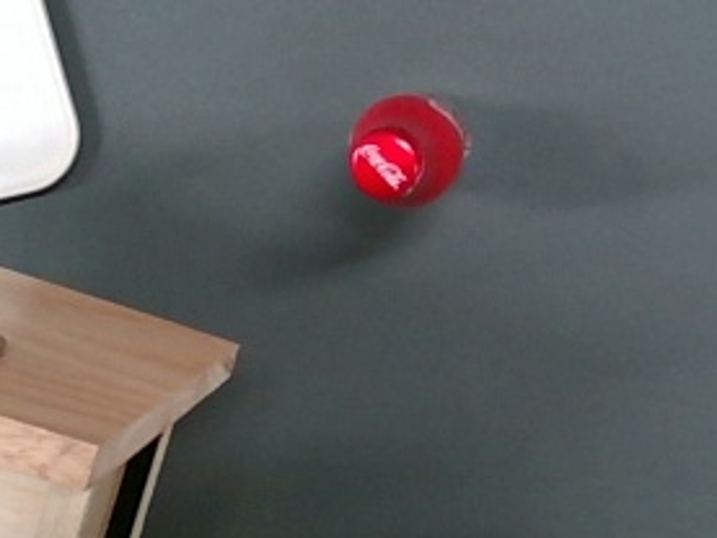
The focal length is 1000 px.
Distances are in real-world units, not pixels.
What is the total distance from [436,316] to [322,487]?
0.129m

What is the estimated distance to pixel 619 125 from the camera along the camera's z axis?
55.7cm

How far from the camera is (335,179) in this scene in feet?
1.920

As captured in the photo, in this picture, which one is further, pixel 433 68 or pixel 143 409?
pixel 433 68

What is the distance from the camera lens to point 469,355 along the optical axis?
594 mm

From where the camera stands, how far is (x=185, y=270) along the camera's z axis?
608 millimetres

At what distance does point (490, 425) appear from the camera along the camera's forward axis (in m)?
0.600

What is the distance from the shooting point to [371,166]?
15.69 inches

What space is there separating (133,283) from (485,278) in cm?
20.8

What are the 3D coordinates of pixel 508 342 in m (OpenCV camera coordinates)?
(0.090, 0.044, 0.589)

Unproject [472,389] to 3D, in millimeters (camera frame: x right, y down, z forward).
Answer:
(69, 72, 597)

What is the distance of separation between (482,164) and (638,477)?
21.3 centimetres

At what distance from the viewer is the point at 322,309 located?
60.1cm

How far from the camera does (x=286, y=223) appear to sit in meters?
0.594

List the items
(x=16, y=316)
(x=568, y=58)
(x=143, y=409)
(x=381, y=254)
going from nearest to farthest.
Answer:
(x=143, y=409)
(x=16, y=316)
(x=568, y=58)
(x=381, y=254)

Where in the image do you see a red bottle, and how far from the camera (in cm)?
(405, 151), 39.7 cm
